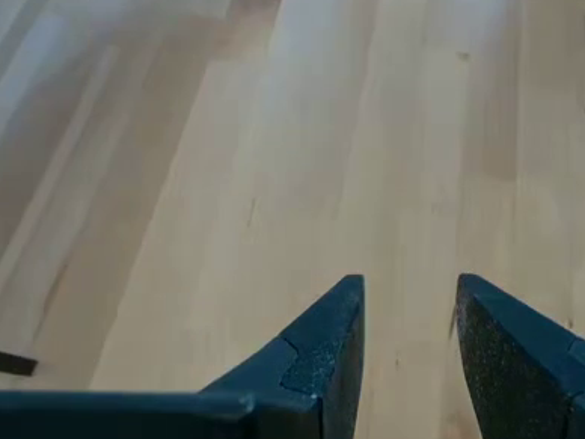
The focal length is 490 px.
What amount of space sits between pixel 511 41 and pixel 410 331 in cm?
30.3

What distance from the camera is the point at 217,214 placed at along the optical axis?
1.289 ft

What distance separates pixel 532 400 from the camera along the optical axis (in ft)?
0.21

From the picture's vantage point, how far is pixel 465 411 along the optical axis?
32.4 centimetres

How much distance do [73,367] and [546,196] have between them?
378mm

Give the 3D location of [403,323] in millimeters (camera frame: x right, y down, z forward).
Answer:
(81, 76, 350)

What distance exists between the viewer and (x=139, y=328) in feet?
1.19

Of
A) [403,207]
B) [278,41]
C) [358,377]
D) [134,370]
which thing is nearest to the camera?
[358,377]

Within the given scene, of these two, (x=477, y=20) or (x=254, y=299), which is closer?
(x=254, y=299)

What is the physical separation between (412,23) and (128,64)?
0.27 meters

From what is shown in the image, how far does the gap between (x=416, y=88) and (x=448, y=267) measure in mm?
171

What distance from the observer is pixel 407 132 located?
0.41m

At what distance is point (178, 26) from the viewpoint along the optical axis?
0.47 m

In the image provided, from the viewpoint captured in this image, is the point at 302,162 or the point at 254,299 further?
the point at 302,162

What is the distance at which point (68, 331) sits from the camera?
0.36 metres

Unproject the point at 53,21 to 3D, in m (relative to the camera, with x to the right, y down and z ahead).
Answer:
(-0.219, -0.184, 0.481)

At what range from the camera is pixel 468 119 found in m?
0.41

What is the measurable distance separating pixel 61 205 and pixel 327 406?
38.9 centimetres

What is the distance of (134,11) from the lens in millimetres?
482

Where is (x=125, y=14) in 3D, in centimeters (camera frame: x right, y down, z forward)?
(-15.5, -19.4, 48.1)

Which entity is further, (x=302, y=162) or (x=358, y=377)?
(x=302, y=162)

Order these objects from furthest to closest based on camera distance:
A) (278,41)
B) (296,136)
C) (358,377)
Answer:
(278,41), (296,136), (358,377)

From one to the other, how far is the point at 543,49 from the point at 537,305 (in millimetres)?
258
